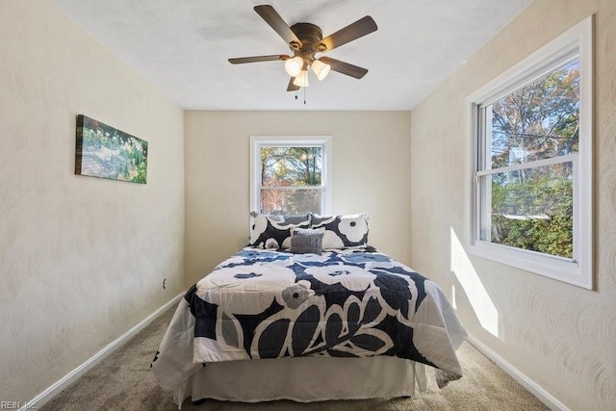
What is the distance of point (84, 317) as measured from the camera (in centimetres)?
201

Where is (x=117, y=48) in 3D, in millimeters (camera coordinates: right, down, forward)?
(-1497, -1236, 2270)

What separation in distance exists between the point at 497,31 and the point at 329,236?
2165 mm

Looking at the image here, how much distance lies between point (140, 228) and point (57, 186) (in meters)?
1.00

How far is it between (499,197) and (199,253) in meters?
3.31

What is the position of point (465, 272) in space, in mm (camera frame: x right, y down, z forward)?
(1385, 593, 2535)

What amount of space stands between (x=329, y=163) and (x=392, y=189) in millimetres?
892

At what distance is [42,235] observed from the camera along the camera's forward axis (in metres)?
1.71

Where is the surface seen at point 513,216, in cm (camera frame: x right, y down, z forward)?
(150, 8, 211)

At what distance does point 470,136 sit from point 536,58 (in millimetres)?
769

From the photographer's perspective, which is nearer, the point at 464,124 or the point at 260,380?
the point at 260,380

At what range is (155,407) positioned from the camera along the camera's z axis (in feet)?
5.48

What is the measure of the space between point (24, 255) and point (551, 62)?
325cm

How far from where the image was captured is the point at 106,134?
2217 mm

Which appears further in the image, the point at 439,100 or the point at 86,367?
the point at 439,100

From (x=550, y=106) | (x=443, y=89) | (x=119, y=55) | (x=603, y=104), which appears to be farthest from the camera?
(x=443, y=89)

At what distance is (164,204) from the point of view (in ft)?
10.5

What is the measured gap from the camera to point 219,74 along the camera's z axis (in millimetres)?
2709

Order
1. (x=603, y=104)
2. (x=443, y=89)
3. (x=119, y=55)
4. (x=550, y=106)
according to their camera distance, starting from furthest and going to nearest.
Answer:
(x=443, y=89) → (x=119, y=55) → (x=550, y=106) → (x=603, y=104)

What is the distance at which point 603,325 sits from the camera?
138 cm

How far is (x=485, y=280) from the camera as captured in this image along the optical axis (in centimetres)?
226

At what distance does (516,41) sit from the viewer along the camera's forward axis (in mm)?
1936

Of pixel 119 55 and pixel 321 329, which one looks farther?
pixel 119 55
